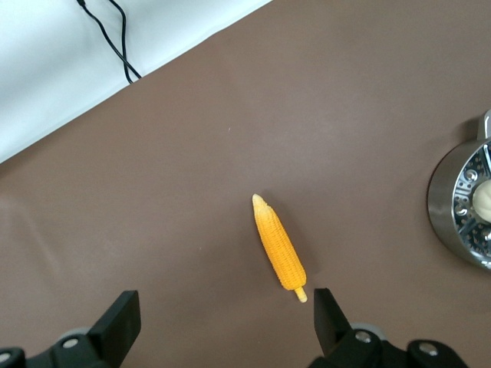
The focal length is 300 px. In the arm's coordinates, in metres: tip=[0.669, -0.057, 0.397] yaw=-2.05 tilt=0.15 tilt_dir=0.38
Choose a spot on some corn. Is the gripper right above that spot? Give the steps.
Corn: pixel (280, 246)
Spot straight below the gripper: (262, 215)
Error right in the image ~ 0.031 m
Error up in the image ~ -0.055 m
Image right, in the arm's axes = (cos(yaw), sin(yaw)) = (cos(-2.05), sin(-2.05)) = (-0.461, -0.887)
Image up, in the arm's axes = (-sin(yaw), cos(yaw)) = (0.887, -0.461)
Move = error right * image right + error up * image up = 0.031 * (-0.461, -0.887) + (-0.055) * (0.887, -0.461) = (-0.063, -0.002) m
Target = tip + move = (0.669, -0.057) + (-0.063, -0.002) = (0.606, -0.059) m
Distance to move = sqrt((-0.063)**2 + (-0.002)**2) = 0.063 m
Lined up (within 0.02 m)? 0.063 >= 0.02, so no
